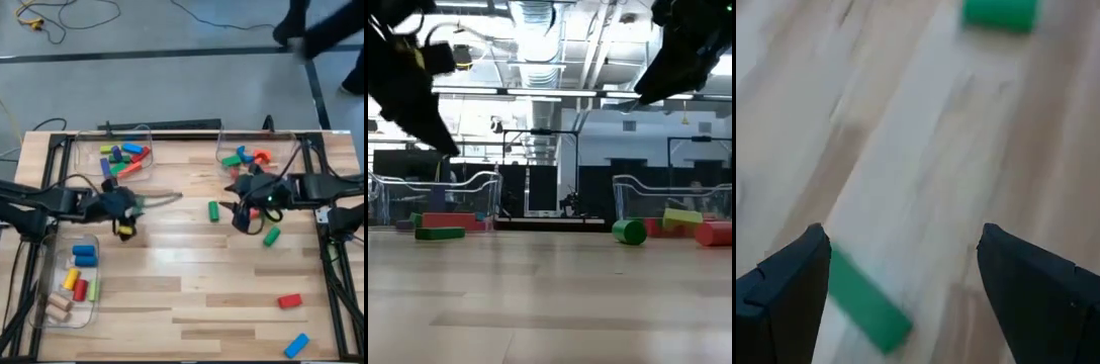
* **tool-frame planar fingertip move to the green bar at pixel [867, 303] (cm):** left by 1 and down by 7
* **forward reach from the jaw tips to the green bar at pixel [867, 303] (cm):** 6
